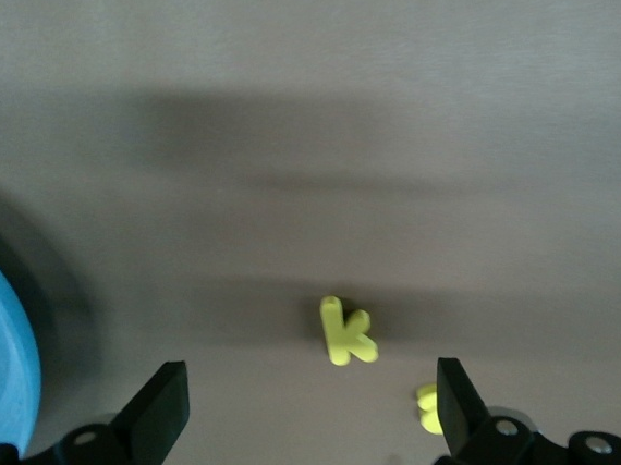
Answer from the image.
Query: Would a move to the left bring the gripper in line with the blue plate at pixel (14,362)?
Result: Yes
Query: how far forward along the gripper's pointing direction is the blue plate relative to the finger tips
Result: 35 millimetres
